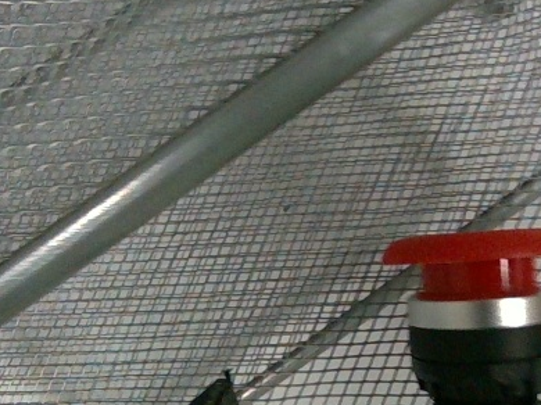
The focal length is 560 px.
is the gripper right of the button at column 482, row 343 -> no
